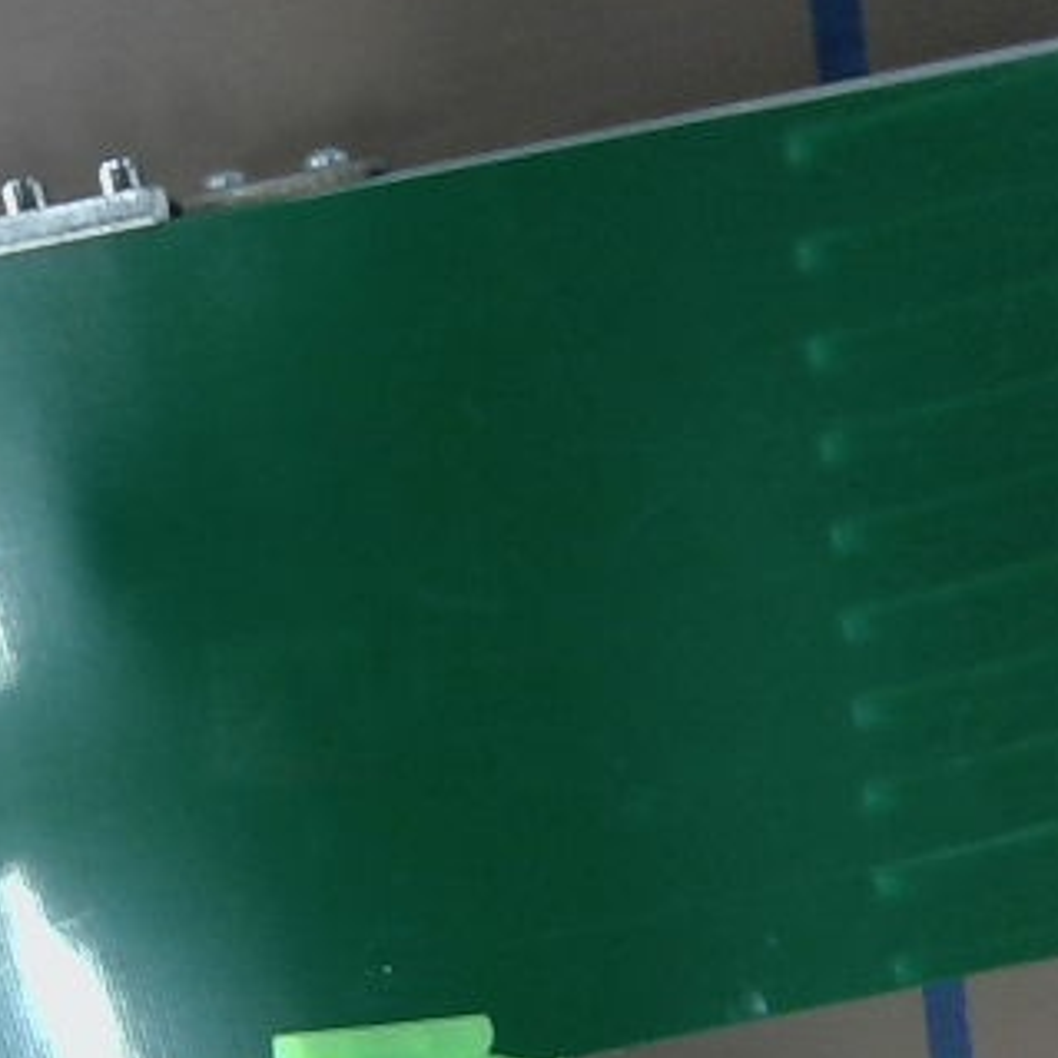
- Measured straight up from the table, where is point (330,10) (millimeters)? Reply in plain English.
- Measured up from the table, point (330,10) is at 0 mm.
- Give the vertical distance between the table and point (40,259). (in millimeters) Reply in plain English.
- Point (40,259) is 71 mm above the table.
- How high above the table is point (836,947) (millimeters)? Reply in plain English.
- Relative to the table, the height of point (836,947) is 70 mm.
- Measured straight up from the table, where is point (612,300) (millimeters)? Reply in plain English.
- Relative to the table, the height of point (612,300) is 69 mm.
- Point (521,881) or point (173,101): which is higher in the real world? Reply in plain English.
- The one that's higher is point (521,881).
